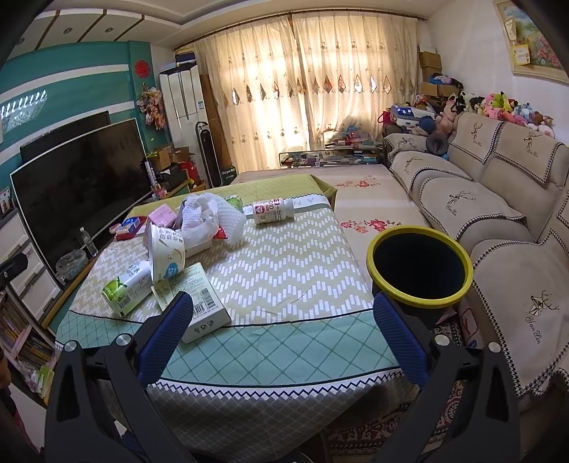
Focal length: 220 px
**Question:** Of the two, point x=343, y=105 and the yellow-rimmed bin at x=421, y=271, which one is farther back?
**Answer:** Point x=343, y=105.

**Question:** Could you check which is nearer to the camera, point x=175, y=89 or point x=469, y=223?
**Answer:** Point x=469, y=223.

**Question:** Quick one: depth of point x=268, y=73 (meters)?
**Answer:** 2.27m.

**Question:** Point x=175, y=243 closer than 0.5m to the lens? (Y/N)
**Answer:** Y.

**Question:** i need the depth for point x=322, y=81
Give it in meters.
**Answer:** 2.25m.

